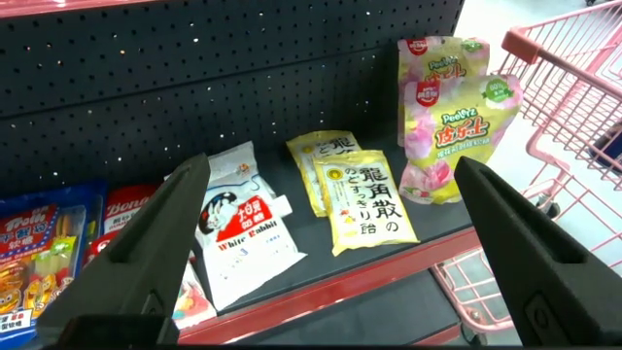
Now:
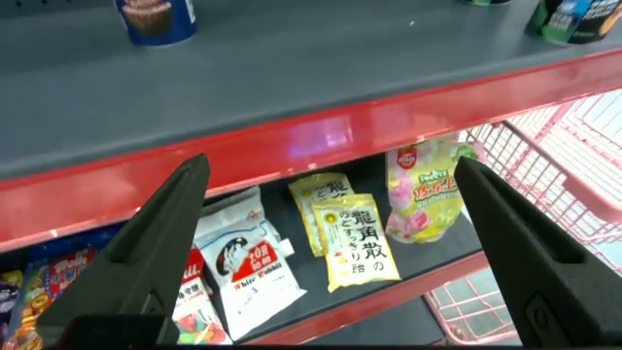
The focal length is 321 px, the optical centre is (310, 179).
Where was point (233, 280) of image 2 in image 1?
[218, 239]
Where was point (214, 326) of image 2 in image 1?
[194, 293]
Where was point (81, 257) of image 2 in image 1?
[39, 214]
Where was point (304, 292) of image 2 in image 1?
[304, 255]
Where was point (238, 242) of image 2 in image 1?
[226, 197]
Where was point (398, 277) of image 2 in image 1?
[416, 240]
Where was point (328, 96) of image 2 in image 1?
out of view
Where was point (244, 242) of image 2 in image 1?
[233, 197]
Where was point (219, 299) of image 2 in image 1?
[201, 263]
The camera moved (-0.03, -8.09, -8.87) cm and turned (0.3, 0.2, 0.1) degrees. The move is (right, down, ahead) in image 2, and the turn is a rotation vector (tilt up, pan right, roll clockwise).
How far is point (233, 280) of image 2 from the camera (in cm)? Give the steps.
Match in image 1: (218, 239)
Lens distortion: small
With the camera's turn undone = (218, 239) rotated by (-0.3, -0.2, -0.1) degrees = (217, 241)
Shift in y = 241 - 280 = -39 px
Pixels from centre = 241 - 179 = 62 px
Depth = (focal length * move down - pixels from centre * move ahead) / shift = (321 * (-8.09) - 62 * (-8.87)) / (-39) = (-2596.89 - (-549.94)) / (-39) = -2046.95 / (-39) = 52.5 cm
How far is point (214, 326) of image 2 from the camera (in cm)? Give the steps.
Match in image 1: (194, 293)
Lens distortion: small
With the camera's turn undone = (194, 293) rotated by (-0.3, -0.2, -0.1) degrees = (193, 295)
Shift in y = 295 - 326 = -31 px
Pixels from centre = 295 - 179 = 116 px
Depth = (focal length * move down - pixels from centre * move ahead) / shift = (321 * (-8.09) - 116 * (-8.87)) / (-31) = (-2596.89 - (-1028.92)) / (-31) = -1567.97 / (-31) = 50.6 cm
